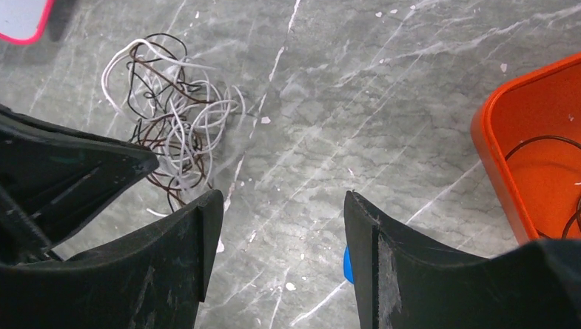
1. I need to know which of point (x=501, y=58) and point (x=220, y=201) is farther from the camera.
point (x=501, y=58)
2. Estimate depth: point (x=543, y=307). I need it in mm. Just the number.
34
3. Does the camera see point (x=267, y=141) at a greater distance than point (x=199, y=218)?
yep
